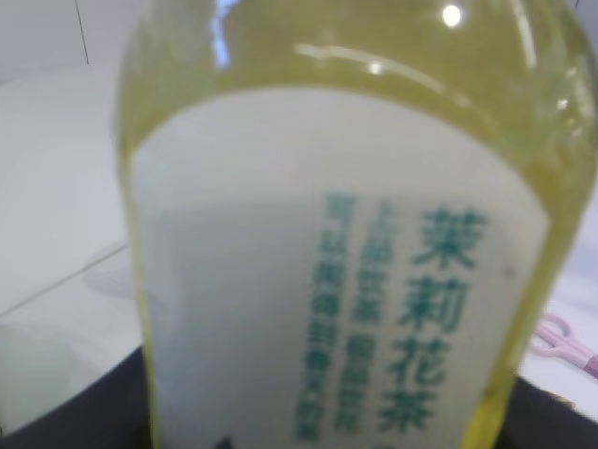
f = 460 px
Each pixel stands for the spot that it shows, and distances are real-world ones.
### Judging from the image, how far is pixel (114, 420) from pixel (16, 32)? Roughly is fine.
96cm

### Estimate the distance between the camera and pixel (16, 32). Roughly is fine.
82cm

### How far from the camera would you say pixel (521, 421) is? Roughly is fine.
7cm

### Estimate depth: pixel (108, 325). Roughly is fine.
37cm

